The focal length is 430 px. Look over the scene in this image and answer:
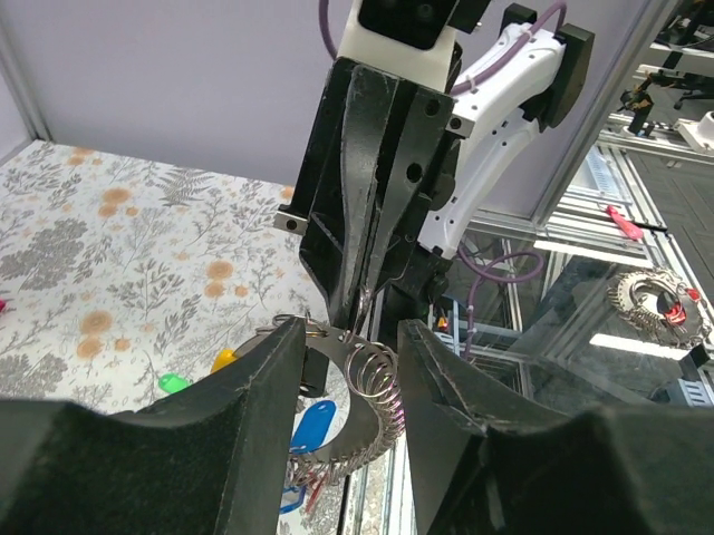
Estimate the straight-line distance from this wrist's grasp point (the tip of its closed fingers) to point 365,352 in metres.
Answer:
0.03

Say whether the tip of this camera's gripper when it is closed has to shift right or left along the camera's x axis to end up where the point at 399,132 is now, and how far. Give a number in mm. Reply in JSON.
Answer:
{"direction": "right", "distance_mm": 23}

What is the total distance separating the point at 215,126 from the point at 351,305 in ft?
2.52

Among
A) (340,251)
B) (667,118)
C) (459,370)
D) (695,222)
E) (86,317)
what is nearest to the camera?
(459,370)

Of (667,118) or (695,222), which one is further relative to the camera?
(695,222)

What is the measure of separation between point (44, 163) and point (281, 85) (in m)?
0.47

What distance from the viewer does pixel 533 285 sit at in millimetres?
748

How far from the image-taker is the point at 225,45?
0.72 meters

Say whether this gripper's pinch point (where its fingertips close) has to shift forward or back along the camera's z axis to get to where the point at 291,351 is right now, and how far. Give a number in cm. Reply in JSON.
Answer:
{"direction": "back", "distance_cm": 3.2}

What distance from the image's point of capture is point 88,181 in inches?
30.69

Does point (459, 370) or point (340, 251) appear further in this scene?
point (340, 251)

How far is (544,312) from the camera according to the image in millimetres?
707

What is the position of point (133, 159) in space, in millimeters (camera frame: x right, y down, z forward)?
(-441, -221, 839)

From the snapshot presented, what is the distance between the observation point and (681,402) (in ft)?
2.04

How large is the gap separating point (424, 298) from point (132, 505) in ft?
1.74

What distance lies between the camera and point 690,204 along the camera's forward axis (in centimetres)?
262.0

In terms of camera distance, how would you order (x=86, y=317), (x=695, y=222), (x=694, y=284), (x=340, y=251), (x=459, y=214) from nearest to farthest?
(x=340, y=251) < (x=459, y=214) < (x=86, y=317) < (x=694, y=284) < (x=695, y=222)

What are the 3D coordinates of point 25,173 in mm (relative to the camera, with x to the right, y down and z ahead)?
(-602, -180, 771)

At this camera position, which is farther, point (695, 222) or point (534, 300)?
point (695, 222)

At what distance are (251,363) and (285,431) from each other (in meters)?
0.02

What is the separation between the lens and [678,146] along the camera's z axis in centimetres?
116.7

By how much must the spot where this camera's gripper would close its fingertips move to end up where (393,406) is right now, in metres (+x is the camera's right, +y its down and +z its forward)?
(0.018, 0.038, 0.037)

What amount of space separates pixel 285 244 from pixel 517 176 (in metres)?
0.45

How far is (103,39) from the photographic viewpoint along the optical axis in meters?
0.74

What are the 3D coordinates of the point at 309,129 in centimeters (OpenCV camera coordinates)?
(-9.4, -26.9, 81.0)

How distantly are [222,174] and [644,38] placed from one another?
0.76 m

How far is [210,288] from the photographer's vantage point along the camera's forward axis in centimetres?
64.9
